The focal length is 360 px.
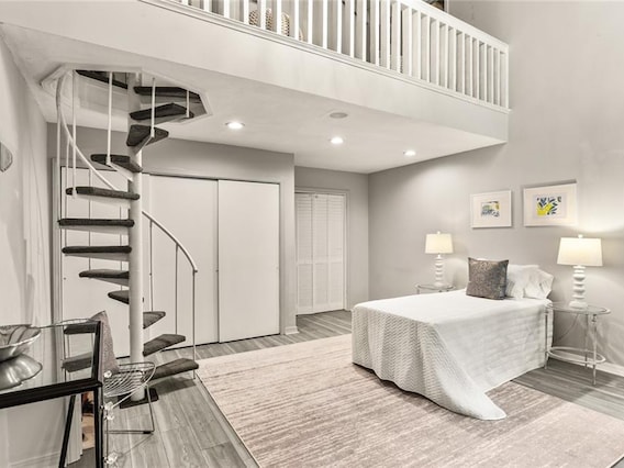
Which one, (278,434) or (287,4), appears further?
(287,4)

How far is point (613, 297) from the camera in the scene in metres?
3.23

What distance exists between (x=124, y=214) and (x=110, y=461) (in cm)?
287

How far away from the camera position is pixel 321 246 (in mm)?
5733

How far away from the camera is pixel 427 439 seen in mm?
2179

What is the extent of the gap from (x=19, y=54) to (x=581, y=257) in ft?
14.3

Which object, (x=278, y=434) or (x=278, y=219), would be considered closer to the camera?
(x=278, y=434)

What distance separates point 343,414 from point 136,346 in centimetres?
162

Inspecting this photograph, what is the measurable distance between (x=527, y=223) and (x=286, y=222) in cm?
276

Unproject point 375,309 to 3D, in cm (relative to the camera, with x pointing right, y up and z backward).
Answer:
(57, -67, -319)

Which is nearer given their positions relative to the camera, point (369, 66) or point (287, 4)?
point (369, 66)

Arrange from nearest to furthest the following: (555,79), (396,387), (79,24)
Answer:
(79,24), (396,387), (555,79)

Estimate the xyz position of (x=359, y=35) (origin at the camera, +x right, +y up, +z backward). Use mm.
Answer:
(452, 1875, -3373)

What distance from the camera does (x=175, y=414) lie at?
2.54m

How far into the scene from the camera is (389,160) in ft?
16.8

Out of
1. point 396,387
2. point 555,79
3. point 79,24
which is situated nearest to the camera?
point 79,24

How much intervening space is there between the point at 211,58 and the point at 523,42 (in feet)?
11.6

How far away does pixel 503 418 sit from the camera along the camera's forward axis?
7.89 feet

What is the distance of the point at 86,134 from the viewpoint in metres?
3.49

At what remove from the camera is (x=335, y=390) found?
289cm

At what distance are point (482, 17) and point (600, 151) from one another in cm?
226

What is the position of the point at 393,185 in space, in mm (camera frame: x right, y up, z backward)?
(1294, 773, -5633)

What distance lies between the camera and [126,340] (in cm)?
369
